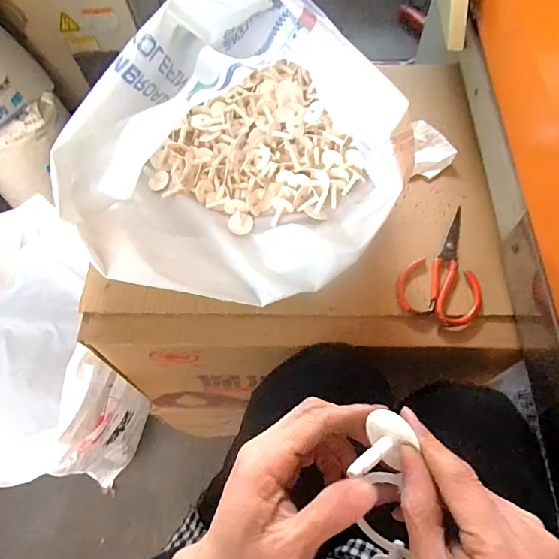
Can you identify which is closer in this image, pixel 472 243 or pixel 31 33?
pixel 472 243

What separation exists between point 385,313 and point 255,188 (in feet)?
0.805

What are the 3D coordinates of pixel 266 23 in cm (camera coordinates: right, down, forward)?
(-1.3, -24.8, 41.8)

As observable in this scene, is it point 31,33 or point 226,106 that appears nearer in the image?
point 226,106

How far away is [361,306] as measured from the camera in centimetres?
54.7

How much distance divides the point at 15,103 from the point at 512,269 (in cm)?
102.2

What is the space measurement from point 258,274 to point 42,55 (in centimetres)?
81.9

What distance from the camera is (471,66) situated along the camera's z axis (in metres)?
0.595

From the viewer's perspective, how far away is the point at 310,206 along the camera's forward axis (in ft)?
1.947

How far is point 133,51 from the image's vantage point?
36.0cm

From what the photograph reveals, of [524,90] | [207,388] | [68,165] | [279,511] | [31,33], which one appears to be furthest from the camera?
[31,33]

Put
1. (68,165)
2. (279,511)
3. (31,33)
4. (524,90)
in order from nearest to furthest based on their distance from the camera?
(279,511) → (68,165) → (524,90) → (31,33)

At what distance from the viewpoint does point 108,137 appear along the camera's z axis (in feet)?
1.468

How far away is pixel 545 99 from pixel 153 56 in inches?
16.65

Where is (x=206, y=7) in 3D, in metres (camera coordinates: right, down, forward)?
(-0.061, -0.225, 0.359)

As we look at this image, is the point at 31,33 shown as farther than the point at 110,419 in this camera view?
Yes

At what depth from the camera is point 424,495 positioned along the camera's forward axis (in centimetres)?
21.1

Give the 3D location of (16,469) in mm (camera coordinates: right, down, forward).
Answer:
(-352, 255, 573)

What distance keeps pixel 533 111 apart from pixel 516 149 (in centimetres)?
4.4

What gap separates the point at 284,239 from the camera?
569mm

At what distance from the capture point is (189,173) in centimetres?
60.3

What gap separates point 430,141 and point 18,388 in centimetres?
83.2

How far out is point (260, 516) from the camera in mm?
215
